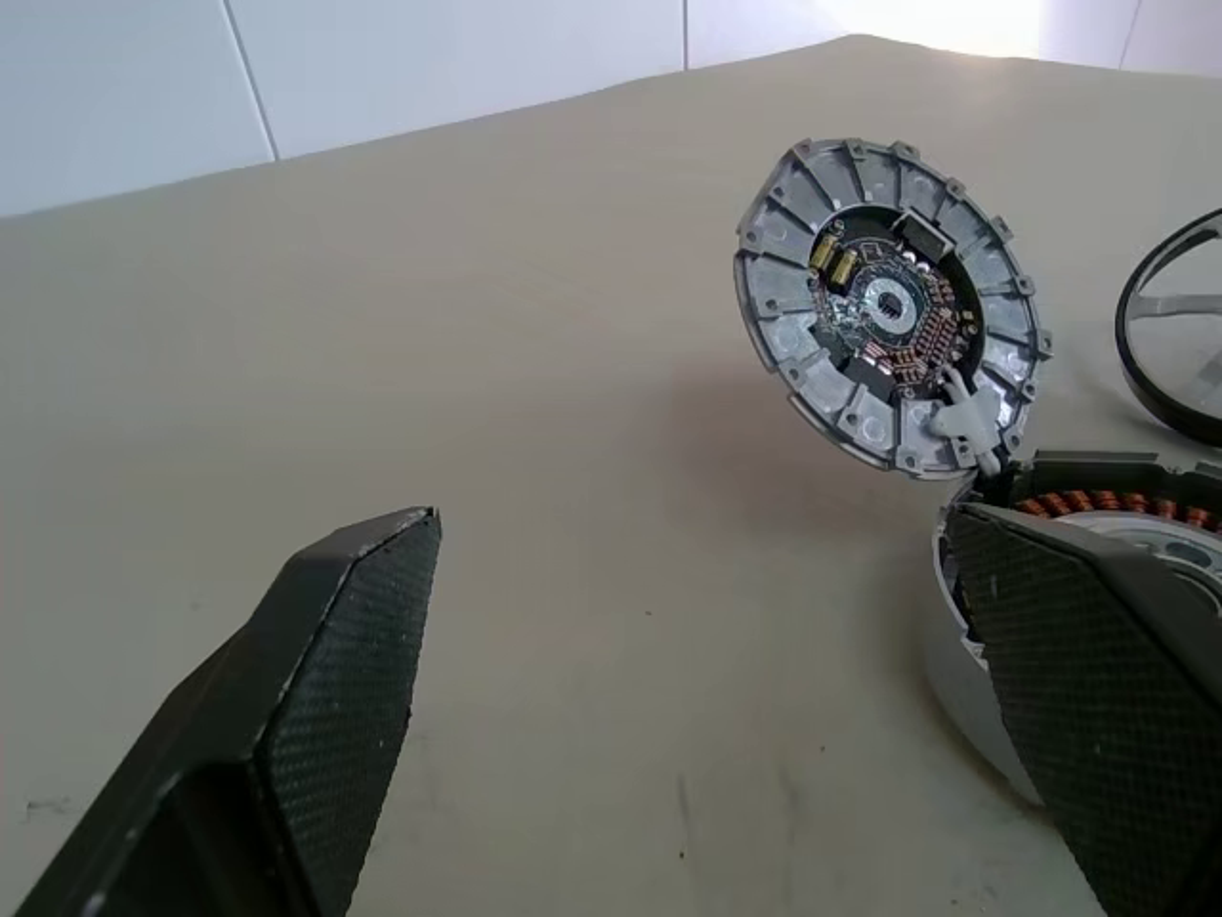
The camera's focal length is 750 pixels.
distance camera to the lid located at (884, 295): 17.4 centimeters.
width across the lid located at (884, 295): 8.1 centimeters.
